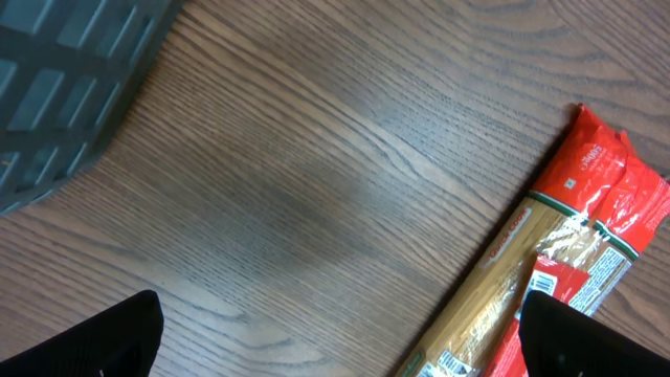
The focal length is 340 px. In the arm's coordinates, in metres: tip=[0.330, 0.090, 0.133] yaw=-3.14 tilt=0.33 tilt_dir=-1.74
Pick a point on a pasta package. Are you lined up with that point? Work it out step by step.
Pasta package: pixel (584, 220)
Spot straight below the gripper: (323, 210)
Offset right in the picture ≈ 0.161 m
Offset up in the picture ≈ 0.002 m
Picture right, in the arm's axes = (cos(yaw), sin(yaw)) = (cos(-3.14), sin(-3.14)) = (-1.000, -0.002)
Picture up, in the arm's axes = (-sin(yaw), cos(yaw)) = (0.002, -1.000)
Move = offset right · picture right + offset up · picture up = 0.161 · (-1.000, -0.002) + 0.002 · (0.002, -1.000) = (-0.161, -0.002) m
Target = tip + move = (0.330, 0.090) + (-0.161, -0.002) = (0.169, 0.088) m
Distance to move = √((-0.161)² + (-0.002)²) = 0.161 m
Lined up (within 0.02 m)? 0.161 ≥ 0.02, so no
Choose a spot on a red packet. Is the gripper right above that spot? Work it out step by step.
Red packet: pixel (557, 279)
Spot straight below the gripper: (323, 210)
Offset right in the picture ≈ 0.142 m
Offset up in the picture ≈ -0.033 m
Picture right, in the arm's axes = (cos(yaw), sin(yaw)) = (cos(-3.14), sin(-3.14)) = (-1.000, -0.002)
Picture up, in the arm's axes = (-sin(yaw), cos(yaw)) = (0.002, -1.000)
Move = offset right · picture right + offset up · picture up = 0.142 · (-1.000, -0.002) + (-0.033) · (0.002, -1.000) = (-0.142, 0.033) m
Target = tip + move = (0.330, 0.090) + (-0.142, 0.033) = (0.188, 0.123) m
Distance to move = √((-0.142)² + 0.033²) = 0.146 m
Lined up (within 0.02 m)? 0.146 ≥ 0.02, so no
